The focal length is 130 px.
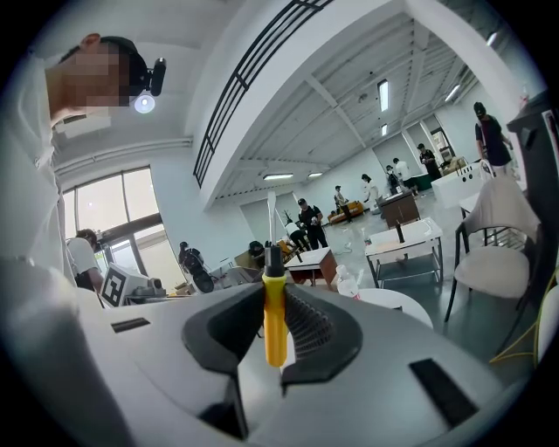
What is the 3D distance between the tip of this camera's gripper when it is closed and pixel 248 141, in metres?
2.034

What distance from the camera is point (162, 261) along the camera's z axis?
104.83 inches

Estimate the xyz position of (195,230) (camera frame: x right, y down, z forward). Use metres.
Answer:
(-2.220, 0.293, 3.236)

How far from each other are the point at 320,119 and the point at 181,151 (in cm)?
397.7

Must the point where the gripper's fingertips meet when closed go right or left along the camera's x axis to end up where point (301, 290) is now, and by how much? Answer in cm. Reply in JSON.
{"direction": "right", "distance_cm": 2.6}

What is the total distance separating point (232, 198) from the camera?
14.358 ft

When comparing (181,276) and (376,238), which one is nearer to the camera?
(376,238)

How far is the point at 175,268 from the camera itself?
110.36 inches

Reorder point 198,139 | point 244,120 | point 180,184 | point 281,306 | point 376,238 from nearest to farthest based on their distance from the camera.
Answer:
point 281,306 < point 376,238 < point 244,120 < point 198,139 < point 180,184

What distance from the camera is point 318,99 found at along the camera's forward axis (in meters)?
1.671

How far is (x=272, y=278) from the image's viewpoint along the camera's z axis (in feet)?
0.329

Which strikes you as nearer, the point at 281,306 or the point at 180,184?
the point at 281,306

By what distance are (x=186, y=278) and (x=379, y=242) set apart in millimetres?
3991

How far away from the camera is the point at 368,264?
2.066 m

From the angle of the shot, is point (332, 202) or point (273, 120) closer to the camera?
point (273, 120)

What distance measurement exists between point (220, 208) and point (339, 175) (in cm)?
470.6

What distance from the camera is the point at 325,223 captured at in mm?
5598

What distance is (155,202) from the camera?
283.8 cm

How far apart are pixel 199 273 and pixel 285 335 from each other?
2830 millimetres

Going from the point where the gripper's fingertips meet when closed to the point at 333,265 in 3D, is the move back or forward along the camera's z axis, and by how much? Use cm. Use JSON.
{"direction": "forward", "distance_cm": 158.7}

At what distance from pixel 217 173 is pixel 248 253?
2545 millimetres

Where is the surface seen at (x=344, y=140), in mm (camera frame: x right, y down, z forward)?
(2118, -2461, 3516)

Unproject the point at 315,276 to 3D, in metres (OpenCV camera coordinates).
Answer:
(0.567, 0.838, 1.800)

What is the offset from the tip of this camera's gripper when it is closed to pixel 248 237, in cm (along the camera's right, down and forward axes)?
(-92.8, 52.9, 411.7)

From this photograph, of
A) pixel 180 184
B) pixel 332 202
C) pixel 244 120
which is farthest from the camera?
pixel 332 202

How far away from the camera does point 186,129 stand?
99.74 inches

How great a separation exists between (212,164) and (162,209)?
6.317 feet
